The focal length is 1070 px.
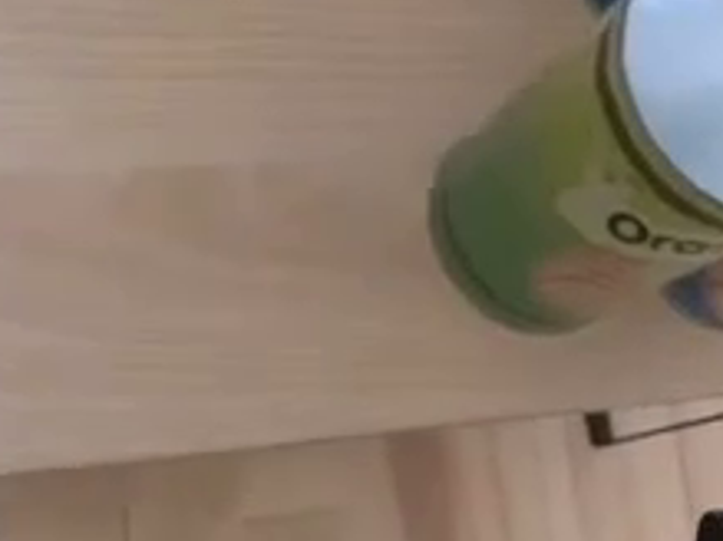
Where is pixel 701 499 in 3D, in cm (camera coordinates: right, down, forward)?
(15.5, 10.6, 50.0)

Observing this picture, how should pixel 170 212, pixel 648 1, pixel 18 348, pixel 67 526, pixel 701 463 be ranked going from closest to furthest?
pixel 648 1, pixel 18 348, pixel 170 212, pixel 67 526, pixel 701 463

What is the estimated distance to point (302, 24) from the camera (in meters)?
0.33

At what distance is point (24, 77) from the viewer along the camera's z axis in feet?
0.95

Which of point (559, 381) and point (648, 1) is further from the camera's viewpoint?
point (559, 381)

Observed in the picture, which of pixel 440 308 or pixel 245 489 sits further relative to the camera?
pixel 245 489

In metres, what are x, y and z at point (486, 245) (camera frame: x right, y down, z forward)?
(0.033, -0.006, 0.299)

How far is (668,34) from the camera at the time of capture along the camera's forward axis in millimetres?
245

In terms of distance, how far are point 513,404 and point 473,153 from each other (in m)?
0.07

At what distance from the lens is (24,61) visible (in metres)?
0.29

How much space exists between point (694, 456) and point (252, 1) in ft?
1.01

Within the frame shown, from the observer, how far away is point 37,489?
0.40m

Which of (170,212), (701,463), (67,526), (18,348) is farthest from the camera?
(701,463)

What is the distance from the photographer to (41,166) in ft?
0.93

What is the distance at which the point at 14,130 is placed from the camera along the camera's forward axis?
28.5 cm

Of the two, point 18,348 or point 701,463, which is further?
point 701,463

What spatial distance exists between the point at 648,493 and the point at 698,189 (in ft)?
0.94

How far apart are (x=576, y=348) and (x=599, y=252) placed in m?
0.07

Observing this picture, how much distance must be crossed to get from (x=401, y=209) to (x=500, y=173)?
43 millimetres

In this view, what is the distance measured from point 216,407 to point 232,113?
8.6cm

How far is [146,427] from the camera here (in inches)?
10.77

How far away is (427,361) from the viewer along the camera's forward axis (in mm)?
309

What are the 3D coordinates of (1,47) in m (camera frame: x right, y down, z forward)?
(-0.099, -0.061, 0.291)
